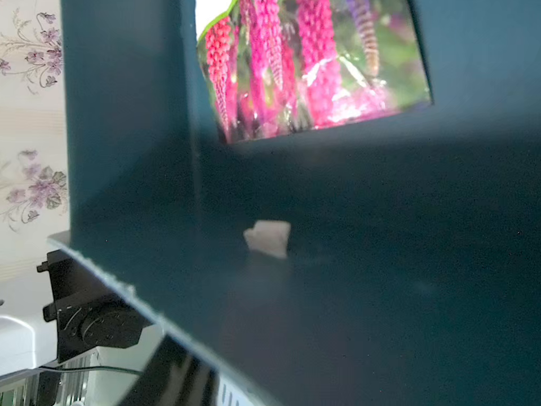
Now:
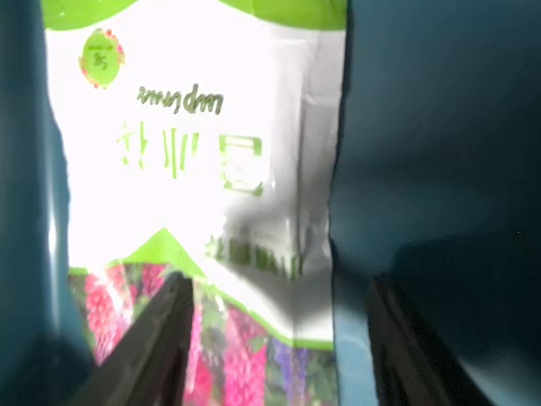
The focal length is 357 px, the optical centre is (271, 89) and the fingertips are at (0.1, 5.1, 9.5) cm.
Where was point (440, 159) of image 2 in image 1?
out of view
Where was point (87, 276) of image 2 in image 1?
[206, 36]
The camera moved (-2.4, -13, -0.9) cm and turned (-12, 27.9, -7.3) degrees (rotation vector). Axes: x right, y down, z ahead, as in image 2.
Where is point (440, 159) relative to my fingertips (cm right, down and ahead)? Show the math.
Match in image 1: out of view, so can't triangulate
Depth ≈ 9.1 cm
Right of the camera = (x - centre x) · depth / focal length = (440 - 271) · 9.1 / 357 = 4.3 cm
Down from the camera = (y - centre y) · depth / focal length = (159 - 89) · 9.1 / 357 = 1.8 cm
From the fingertips = (right, down, depth) - fingertips = (4.3, 1.8, 9.1) - (0.1, 5.1, 9.5) = (4.2, -3.3, -0.4) cm
Would closing now pinch that exact spot? no
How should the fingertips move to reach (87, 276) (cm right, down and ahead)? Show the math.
Match in image 1: (206, 36)
Lens distortion: small
Corrected for the turn = (206, 36) rotated by (12, -27.9, 7.3) degrees = (-7, -95)
Shift in y = -95 - 276 = -371 px
Pixels from centre = -95 - 89 = -184 px
Depth = (focal length · move down - pixels from centre · move ahead) / shift = (357 · (-13) - (-184) · (-0.9)) / (-371) = (-4641 - 165.6) / (-371) = -4806.6 / (-371) = 13.0 cm
Right of the camera ≈ -6.7 cm
Down from the camera ≈ 6.4 cm
From the fingertips = (right, down, depth) - fingertips = (-6.7, 6.4, 13.0) - (0.1, 5.1, 9.5) = (-6.8, 1.3, 3.5) cm
Would closing now pinch that exact spot? no
